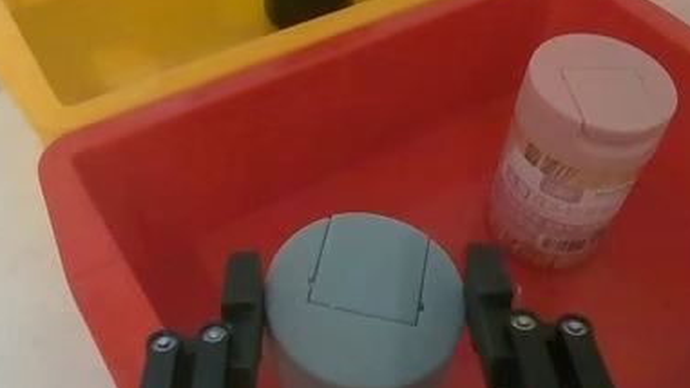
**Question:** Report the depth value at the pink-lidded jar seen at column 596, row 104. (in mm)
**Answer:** Approx. 225 mm

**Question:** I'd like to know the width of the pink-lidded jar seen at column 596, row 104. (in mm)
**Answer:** Approx. 43 mm

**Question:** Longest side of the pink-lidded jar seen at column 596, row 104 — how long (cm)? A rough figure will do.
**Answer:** Approx. 9 cm

